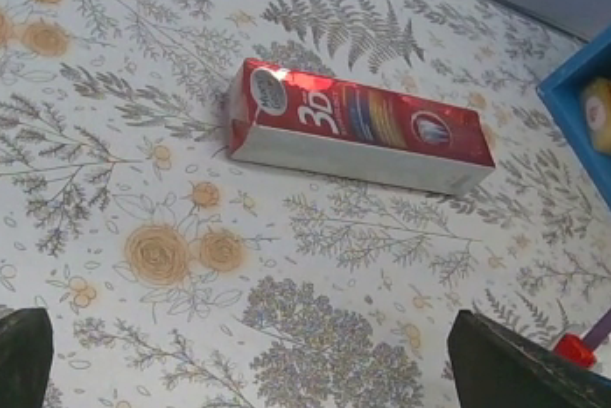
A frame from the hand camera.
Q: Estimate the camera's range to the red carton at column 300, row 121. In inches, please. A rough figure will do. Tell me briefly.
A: The red carton at column 300, row 121 appears at a camera distance of 18 in.
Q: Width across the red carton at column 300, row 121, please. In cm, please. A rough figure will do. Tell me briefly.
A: The breadth of the red carton at column 300, row 121 is about 7 cm.
